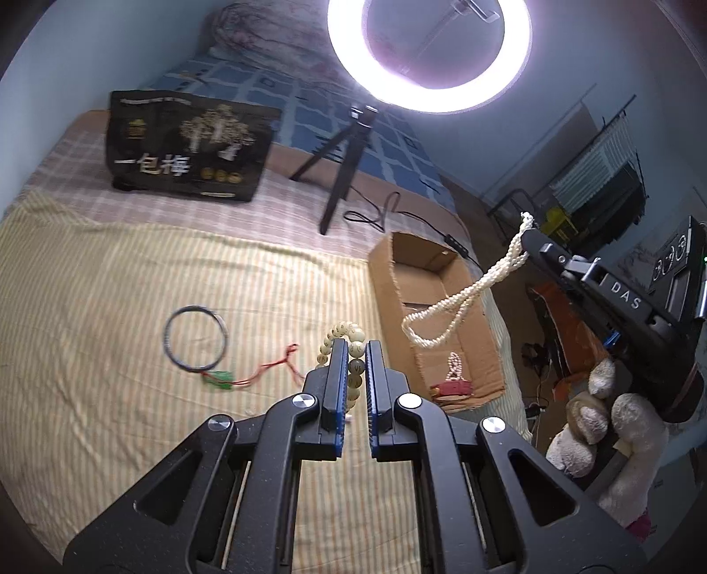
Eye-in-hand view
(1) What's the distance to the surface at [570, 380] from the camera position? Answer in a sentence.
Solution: The image puts the surface at [570, 380] at a depth of 116.9 centimetres.
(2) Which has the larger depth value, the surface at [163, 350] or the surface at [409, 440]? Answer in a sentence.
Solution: Checking the surface at [163, 350] against the surface at [409, 440], the farther from the camera turns out to be the surface at [163, 350].
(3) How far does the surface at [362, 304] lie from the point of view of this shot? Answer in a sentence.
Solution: The distance from the camera to the surface at [362, 304] comes out to 37.3 centimetres.
